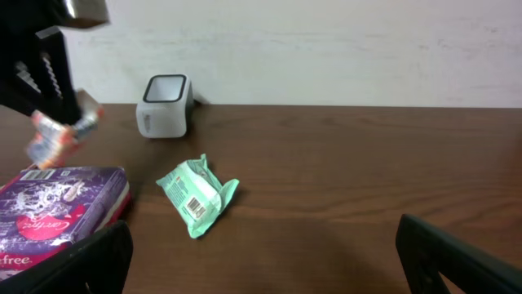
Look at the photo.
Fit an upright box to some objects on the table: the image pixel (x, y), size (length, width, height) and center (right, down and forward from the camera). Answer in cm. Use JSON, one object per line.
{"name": "light green packet", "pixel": [198, 196], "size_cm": [10.4, 7.0, 4.1], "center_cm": [-7.8, 5.6, 33.2]}

